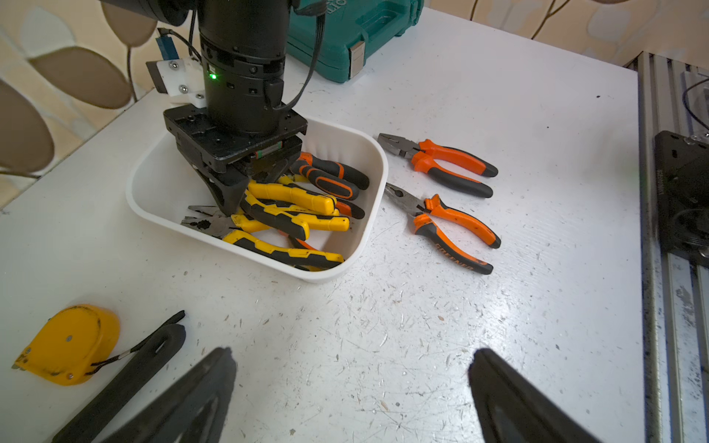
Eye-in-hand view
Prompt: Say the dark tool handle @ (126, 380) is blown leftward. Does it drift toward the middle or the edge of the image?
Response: The edge.

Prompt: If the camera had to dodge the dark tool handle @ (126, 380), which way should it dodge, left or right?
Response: Right.

